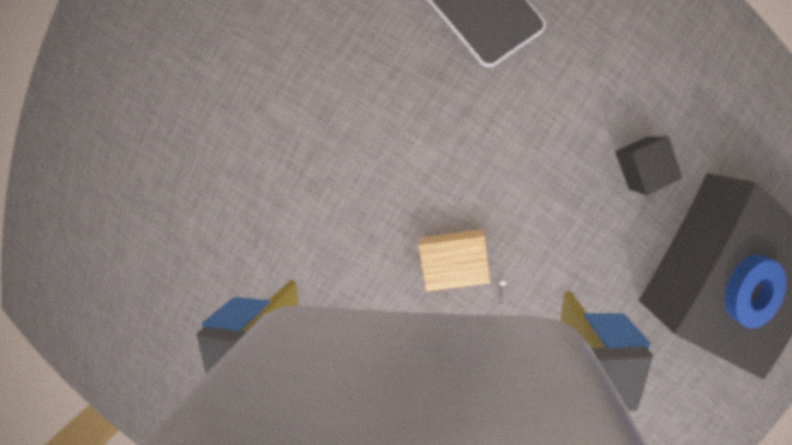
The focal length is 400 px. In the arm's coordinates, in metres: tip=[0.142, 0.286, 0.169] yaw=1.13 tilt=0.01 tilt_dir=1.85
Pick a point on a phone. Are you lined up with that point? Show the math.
Phone: pixel (474, 1)
Spot straight below the gripper: (442, 204)
Gap right in the picture: about 0.023 m
Gap up in the picture: about 0.193 m
Picture right, in the arm's axes = (cos(yaw), sin(yaw)) = (cos(1.13), sin(1.13)) = (0.427, 0.904)
Picture up, in the arm's axes = (-sin(yaw), cos(yaw)) = (-0.904, 0.427)
Move = gap right * picture right + gap up * picture up = 0.023 * (0.427, 0.904) + 0.193 * (-0.904, 0.427) = (-0.165, 0.103) m
Target = tip + move = (0.142, 0.286) + (-0.165, 0.103) = (-0.023, 0.389) m
Length of the move = sqrt((-0.165)^2 + 0.103^2) = 0.195 m
Lined up (within 0.02 m)? 0.195 >= 0.02, so no
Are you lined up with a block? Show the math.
Block: pixel (454, 259)
Spot straight below the gripper: (442, 204)
Gap right in the picture: about 0.012 m
Gap up in the picture: about -0.045 m
Picture right, in the arm's axes = (cos(yaw), sin(yaw)) = (cos(1.13), sin(1.13)) = (0.427, 0.904)
Picture up, in the arm's axes = (-sin(yaw), cos(yaw)) = (-0.904, 0.427)
Move = gap right * picture right + gap up * picture up = 0.012 * (0.427, 0.904) + (-0.045) * (-0.904, 0.427) = (0.046, -0.008) m
Target = tip + move = (0.142, 0.286) + (0.046, -0.008) = (0.188, 0.278) m
Length of the move = sqrt(0.046^2 + (-0.008)^2) = 0.047 m
Lined up (within 0.02 m)? 0.047 >= 0.02, so no
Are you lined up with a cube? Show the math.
Cube: pixel (648, 164)
Spot straight below the gripper: (442, 204)
Gap right in the picture: about 0.185 m
Gap up in the picture: about 0.052 m
Picture right, in the arm's axes = (cos(yaw), sin(yaw)) = (cos(1.13), sin(1.13)) = (0.427, 0.904)
Picture up, in the arm's axes = (-sin(yaw), cos(yaw)) = (-0.904, 0.427)
Move = gap right * picture right + gap up * picture up = 0.185 * (0.427, 0.904) + 0.052 * (-0.904, 0.427) = (0.032, 0.189) m
Target = tip + move = (0.142, 0.286) + (0.032, 0.189) = (0.174, 0.475) m
Length of the move = sqrt(0.032^2 + 0.189^2) = 0.192 m
Lined up (within 0.02 m)? 0.192 >= 0.02, so no
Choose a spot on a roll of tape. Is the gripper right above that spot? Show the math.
Roll of tape: pixel (745, 284)
Spot straight below the gripper: (442, 204)
Gap right in the picture: about 0.272 m
Gap up in the picture: about -0.041 m
Picture right, in the arm's axes = (cos(yaw), sin(yaw)) = (cos(1.13), sin(1.13)) = (0.427, 0.904)
Picture up, in the arm's axes = (-sin(yaw), cos(yaw)) = (-0.904, 0.427)
Move = gap right * picture right + gap up * picture up = 0.272 * (0.427, 0.904) + (-0.041) * (-0.904, 0.427) = (0.153, 0.228) m
Target = tip + move = (0.142, 0.286) + (0.153, 0.228) = (0.295, 0.514) m
Length of the move = sqrt(0.153^2 + 0.228^2) = 0.275 m
Lined up (within 0.02 m)? 0.275 >= 0.02, so no
